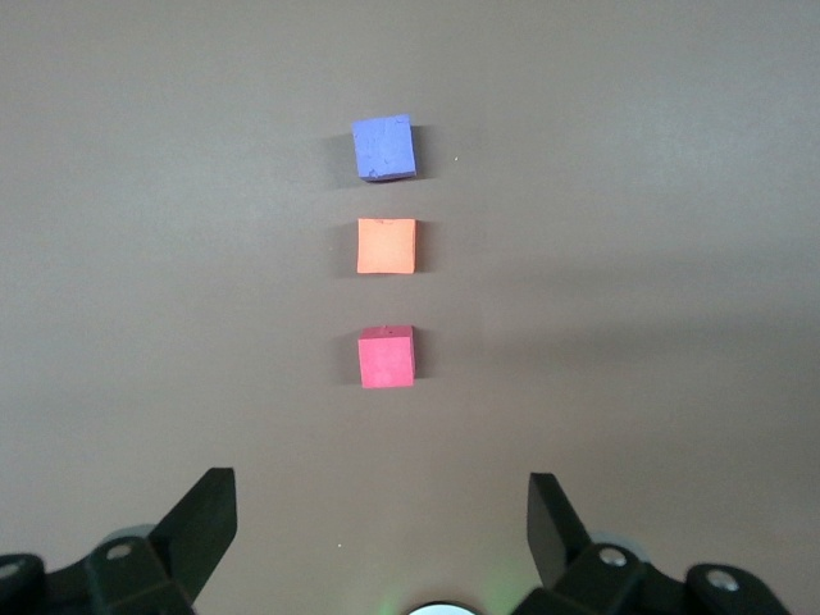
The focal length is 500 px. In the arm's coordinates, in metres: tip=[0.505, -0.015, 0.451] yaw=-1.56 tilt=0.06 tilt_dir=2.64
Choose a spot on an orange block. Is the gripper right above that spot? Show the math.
Orange block: at (386, 240)
Going straight down, the gripper lands at: (417, 310)
Gap right in the picture ~ -0.031 m
Gap up in the picture ~ 0.087 m
Picture right, in the arm's axes = (cos(yaw), sin(yaw)) = (cos(-1.56), sin(-1.56)) = (0.011, -1.000)
Picture up, in the arm's axes = (-sin(yaw), cos(yaw)) = (1.000, 0.011)
Move = gap right * picture right + gap up * picture up = -0.031 * (0.011, -1.000) + 0.087 * (1.000, 0.011) = (0.087, 0.032) m
Goal = tip + move = (0.505, -0.015) + (0.087, 0.032) = (0.592, 0.017) m
Distance to move = sqrt(0.087**2 + 0.032**2) = 0.093 m
Lined up (within 0.02 m)? 0.093 >= 0.02, so no
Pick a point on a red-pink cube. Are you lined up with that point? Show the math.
Red-pink cube: at (386, 346)
Going straight down, the gripper lands at: (417, 310)
Gap right in the picture ~ -0.034 m
Gap up in the picture ~ -0.032 m
Picture right, in the arm's axes = (cos(yaw), sin(yaw)) = (cos(-1.56), sin(-1.56)) = (0.011, -1.000)
Picture up, in the arm's axes = (-sin(yaw), cos(yaw)) = (1.000, 0.011)
Move = gap right * picture right + gap up * picture up = -0.034 * (0.011, -1.000) + (-0.032) * (1.000, 0.011) = (-0.032, 0.034) m
Goal = tip + move = (0.505, -0.015) + (-0.032, 0.034) = (0.473, 0.019) m
Distance to move = sqrt((-0.032)**2 + 0.034**2) = 0.047 m
Lined up (within 0.02 m)? 0.047 >= 0.02, so no
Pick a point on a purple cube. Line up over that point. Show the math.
Purple cube: at (382, 140)
Going straight down, the gripper lands at: (417, 310)
Gap right in the picture ~ -0.032 m
Gap up in the picture ~ 0.192 m
Picture right, in the arm's axes = (cos(yaw), sin(yaw)) = (cos(-1.56), sin(-1.56)) = (0.011, -1.000)
Picture up, in the arm's axes = (-sin(yaw), cos(yaw)) = (1.000, 0.011)
Move = gap right * picture right + gap up * picture up = -0.032 * (0.011, -1.000) + 0.192 * (1.000, 0.011) = (0.192, 0.034) m
Goal = tip + move = (0.505, -0.015) + (0.192, 0.034) = (0.697, 0.019) m
Distance to move = sqrt(0.192**2 + 0.034**2) = 0.195 m
Lined up before moving (within 0.02 m)? 0.195 >= 0.02, so no
